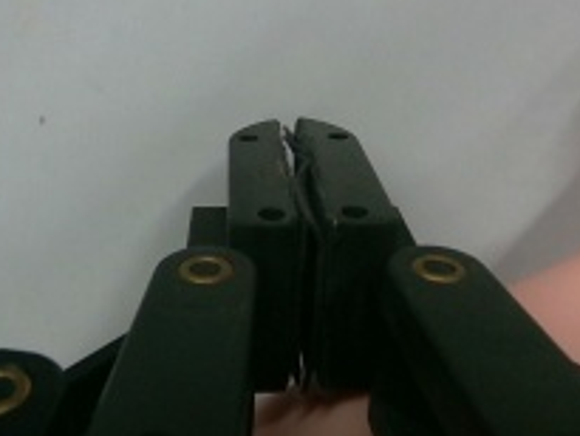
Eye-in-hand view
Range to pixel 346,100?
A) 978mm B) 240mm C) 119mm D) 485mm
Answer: C
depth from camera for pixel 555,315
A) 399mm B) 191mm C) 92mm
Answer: C
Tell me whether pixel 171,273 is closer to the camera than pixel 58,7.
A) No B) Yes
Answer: B
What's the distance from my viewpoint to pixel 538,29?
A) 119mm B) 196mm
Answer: A
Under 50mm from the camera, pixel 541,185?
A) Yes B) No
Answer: B
